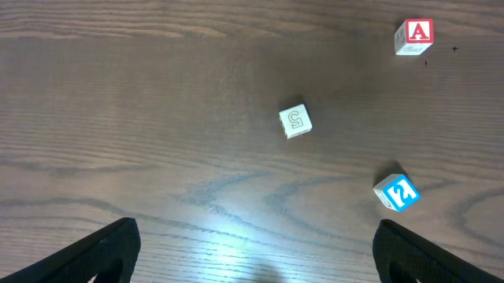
> From the camera's angle, does the cube located at (294, 119) head right if it's pushed away from the block located at (413, 36)?
no
> If the block located at (413, 36) were pushed sideways until it fit snugly against the cube located at (294, 119), which way would it travel in the photo, left or right?
left
> Discarding the one that sits higher in the picture, which of the cube located at (294, 119) or the block located at (413, 36) is kept?
the cube
